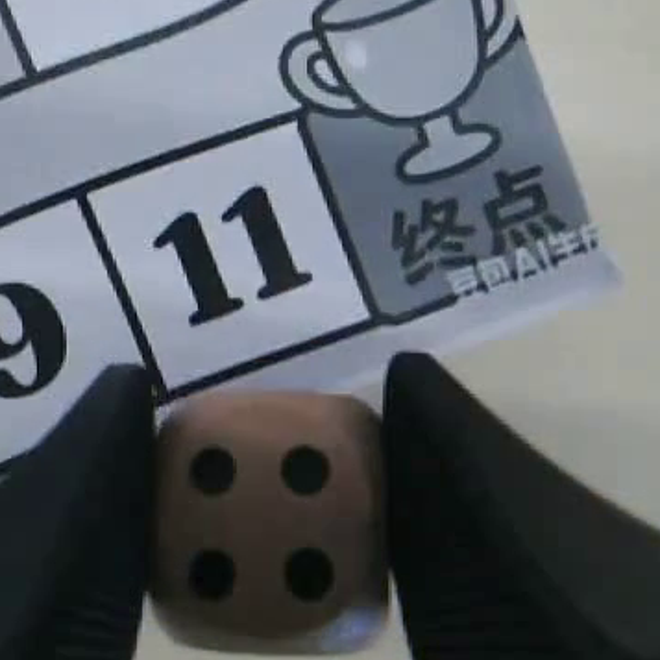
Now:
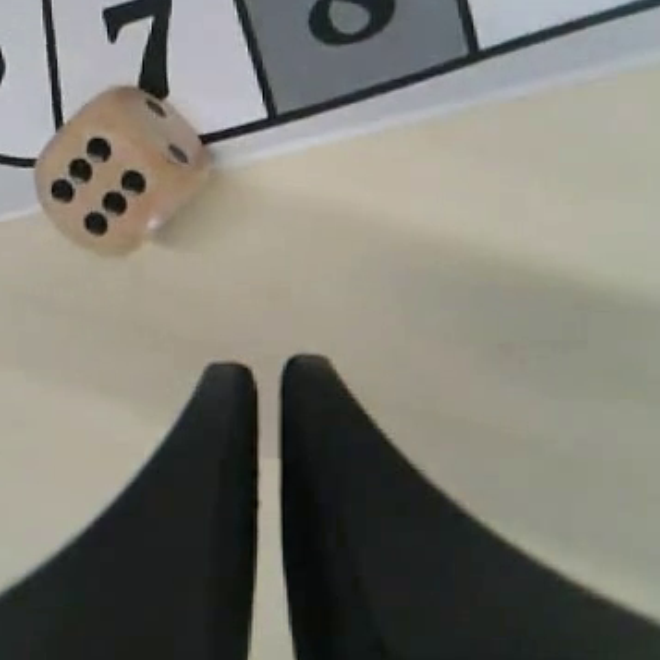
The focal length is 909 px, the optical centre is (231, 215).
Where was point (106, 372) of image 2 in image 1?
out of view
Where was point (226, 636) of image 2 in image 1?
on the gripper
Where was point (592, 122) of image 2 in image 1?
hidden
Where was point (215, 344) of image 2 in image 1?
out of view
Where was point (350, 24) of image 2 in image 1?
out of view
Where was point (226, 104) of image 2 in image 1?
out of view
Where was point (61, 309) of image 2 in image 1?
out of view
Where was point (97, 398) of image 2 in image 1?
out of view
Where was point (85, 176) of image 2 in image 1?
out of view
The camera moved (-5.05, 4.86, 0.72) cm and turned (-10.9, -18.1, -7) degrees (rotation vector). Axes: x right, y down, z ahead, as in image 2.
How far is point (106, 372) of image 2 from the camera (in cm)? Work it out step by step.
Match in image 1: out of view, so can't triangulate
Depth ≈ 23.7 cm
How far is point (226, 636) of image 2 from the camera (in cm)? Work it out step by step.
Match in image 1: it moves with the camera, so can't triangulate
Depth ≈ 6.0 cm
